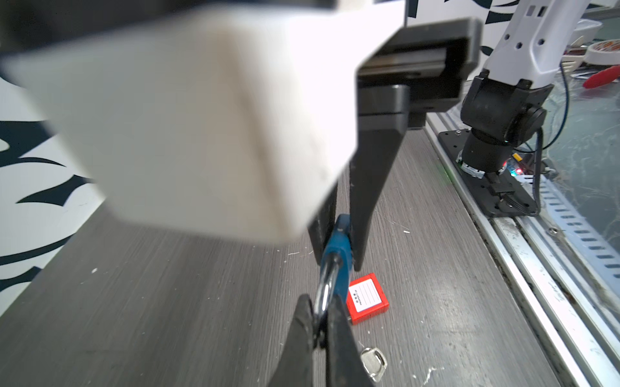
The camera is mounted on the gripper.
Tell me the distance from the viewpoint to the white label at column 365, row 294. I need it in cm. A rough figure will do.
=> approximately 25 cm
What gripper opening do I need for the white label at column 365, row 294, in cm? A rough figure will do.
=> approximately 3 cm
